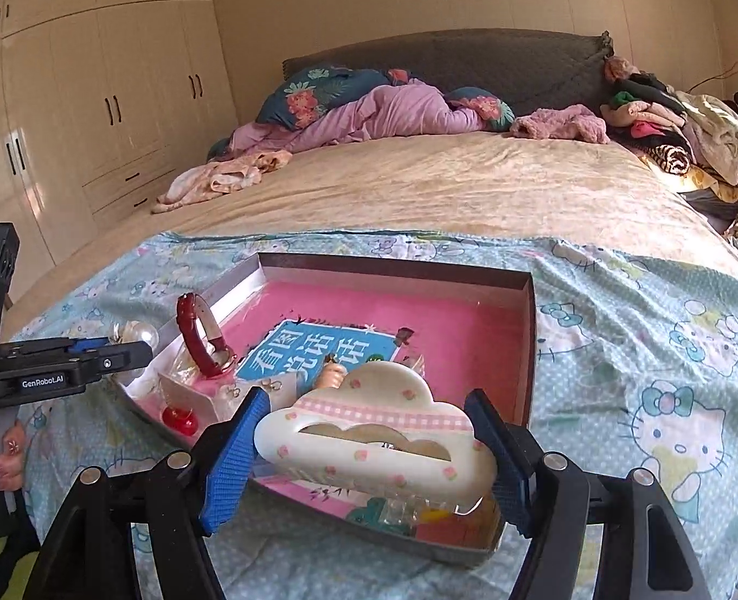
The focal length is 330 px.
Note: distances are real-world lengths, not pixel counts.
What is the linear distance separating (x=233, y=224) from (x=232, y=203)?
0.693 feet

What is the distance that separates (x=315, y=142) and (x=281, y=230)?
106.7cm

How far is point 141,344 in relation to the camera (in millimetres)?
191

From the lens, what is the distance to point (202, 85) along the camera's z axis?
2096 millimetres

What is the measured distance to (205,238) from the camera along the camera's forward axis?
569 millimetres

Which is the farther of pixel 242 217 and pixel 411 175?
pixel 411 175

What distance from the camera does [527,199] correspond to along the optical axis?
523mm

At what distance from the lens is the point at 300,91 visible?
122.6 centimetres

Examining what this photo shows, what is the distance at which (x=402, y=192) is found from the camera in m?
0.611

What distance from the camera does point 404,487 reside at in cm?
8.0

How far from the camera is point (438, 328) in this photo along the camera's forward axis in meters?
0.272

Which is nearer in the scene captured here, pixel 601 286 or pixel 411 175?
pixel 601 286

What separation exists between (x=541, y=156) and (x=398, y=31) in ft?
5.383

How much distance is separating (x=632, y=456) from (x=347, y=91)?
5.147 feet

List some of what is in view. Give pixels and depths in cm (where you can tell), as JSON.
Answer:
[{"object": "watch", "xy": [201, 340], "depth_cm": 23.1}, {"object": "red bead", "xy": [179, 419], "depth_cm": 18.6}, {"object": "white cloud-shaped clip", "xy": [374, 436], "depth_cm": 9.5}, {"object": "wardrobe", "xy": [72, 105]}]

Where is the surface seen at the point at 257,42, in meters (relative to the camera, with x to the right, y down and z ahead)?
(-0.901, -2.121, 2.009)

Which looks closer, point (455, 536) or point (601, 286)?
point (455, 536)

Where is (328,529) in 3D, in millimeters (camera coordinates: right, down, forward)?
(-22, 127, 153)
